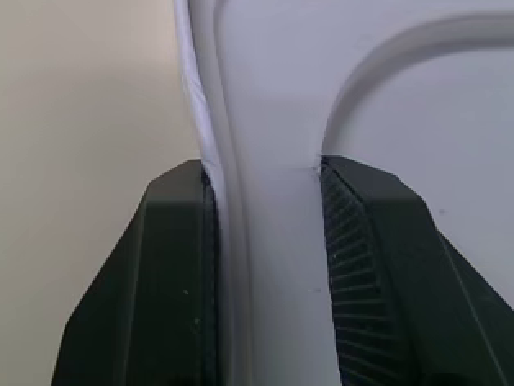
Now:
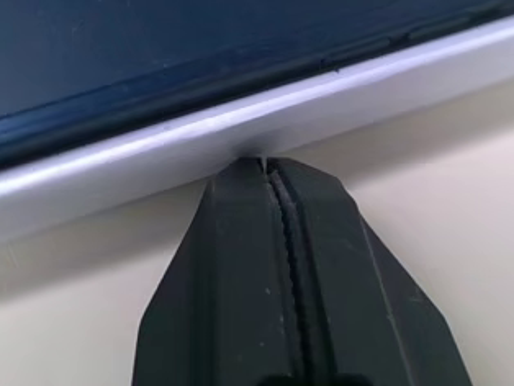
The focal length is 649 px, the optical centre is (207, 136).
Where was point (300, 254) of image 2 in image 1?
on the gripper
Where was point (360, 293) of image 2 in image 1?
on the gripper
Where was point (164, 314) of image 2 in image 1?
on the gripper
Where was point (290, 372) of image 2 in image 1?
on the gripper
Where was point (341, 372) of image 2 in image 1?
on the gripper
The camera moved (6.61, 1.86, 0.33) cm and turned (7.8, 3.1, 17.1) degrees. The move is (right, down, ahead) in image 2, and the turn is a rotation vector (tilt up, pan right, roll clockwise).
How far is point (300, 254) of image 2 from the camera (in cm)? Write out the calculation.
Same point in image 1: it moves with the camera, so can't triangulate
Estimated depth ≈ 6.9 cm
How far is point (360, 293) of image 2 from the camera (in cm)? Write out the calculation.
Same point in image 1: it moves with the camera, so can't triangulate
Estimated depth ≈ 6.4 cm
